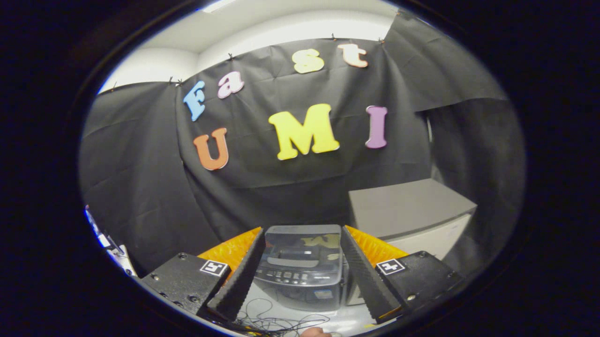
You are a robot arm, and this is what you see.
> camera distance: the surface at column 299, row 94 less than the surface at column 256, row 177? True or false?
true
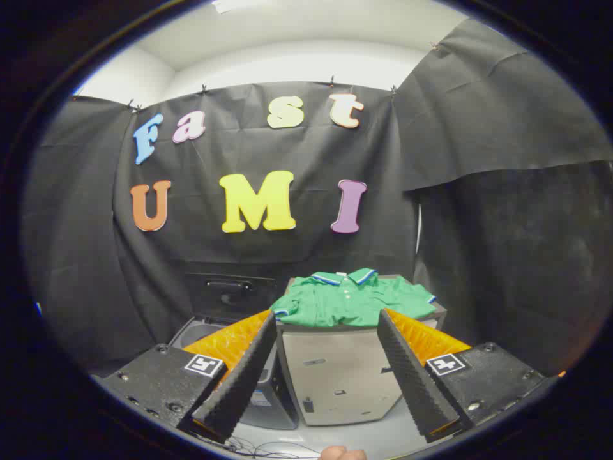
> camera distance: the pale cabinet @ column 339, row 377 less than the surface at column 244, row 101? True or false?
true
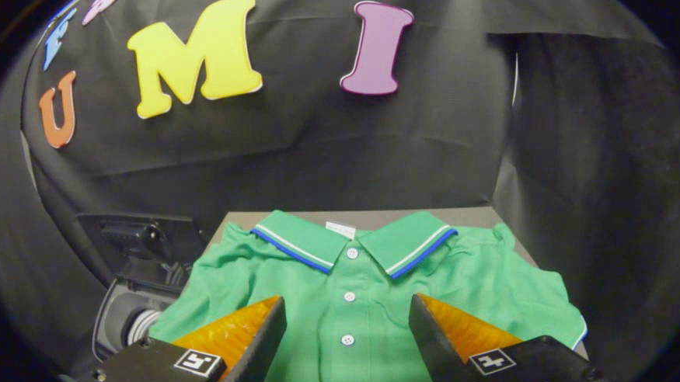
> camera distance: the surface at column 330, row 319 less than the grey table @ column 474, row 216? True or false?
true
